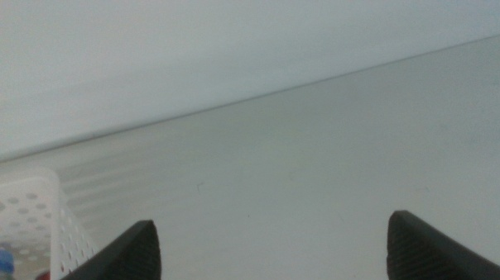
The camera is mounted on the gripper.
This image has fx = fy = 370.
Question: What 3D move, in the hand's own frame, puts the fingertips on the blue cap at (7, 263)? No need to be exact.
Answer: Left 9 inches, down 6 inches and forward 7 inches

